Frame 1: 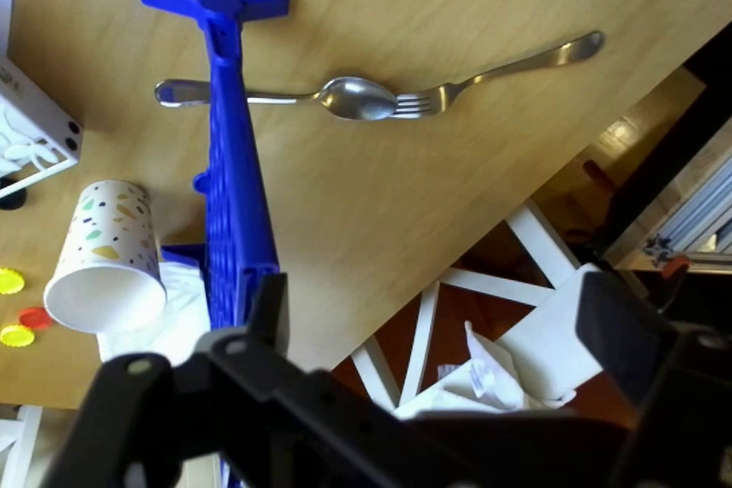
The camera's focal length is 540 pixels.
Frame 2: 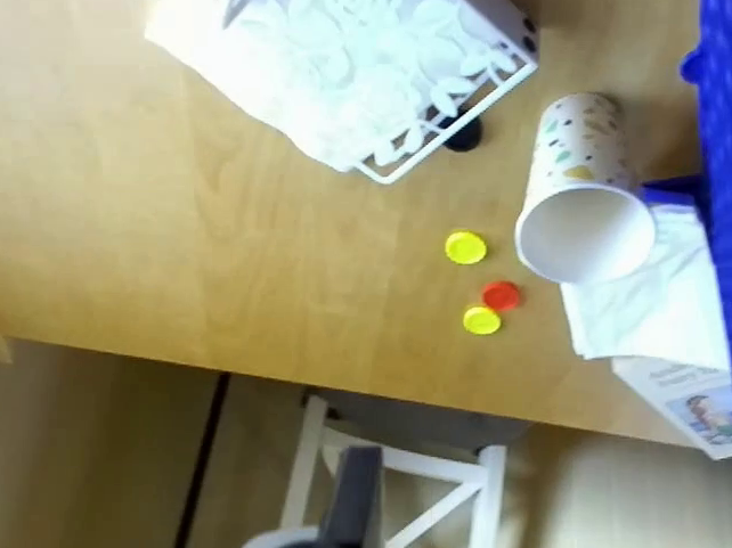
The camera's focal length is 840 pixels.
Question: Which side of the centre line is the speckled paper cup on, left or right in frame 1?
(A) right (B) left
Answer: B

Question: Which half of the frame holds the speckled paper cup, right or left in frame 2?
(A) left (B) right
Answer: B

